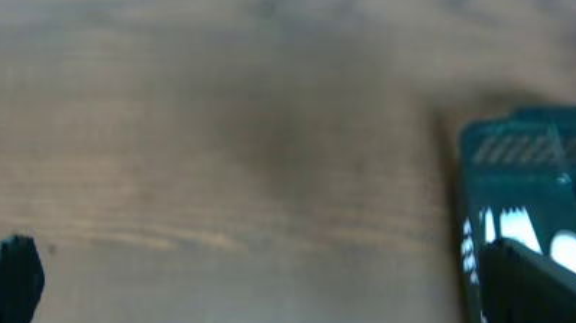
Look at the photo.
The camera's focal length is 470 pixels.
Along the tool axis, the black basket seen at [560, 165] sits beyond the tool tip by 246 mm.
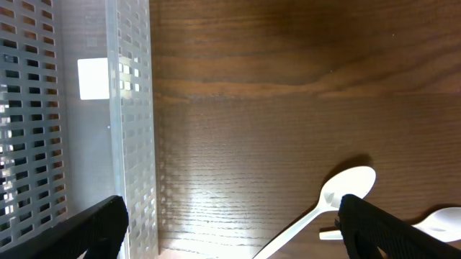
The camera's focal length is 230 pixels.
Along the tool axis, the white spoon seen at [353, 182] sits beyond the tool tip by 126 mm.
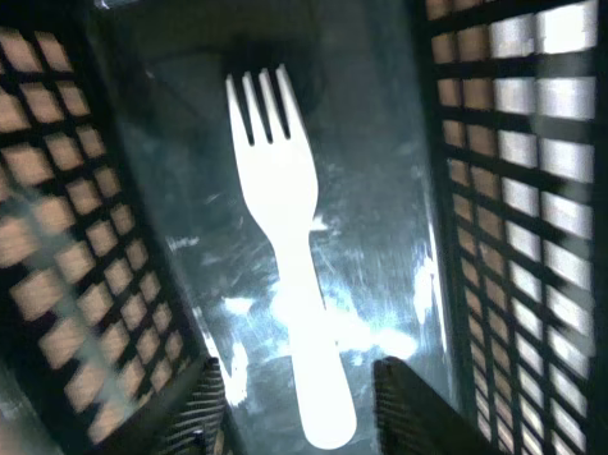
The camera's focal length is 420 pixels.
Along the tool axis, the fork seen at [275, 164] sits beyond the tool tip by 54 mm.
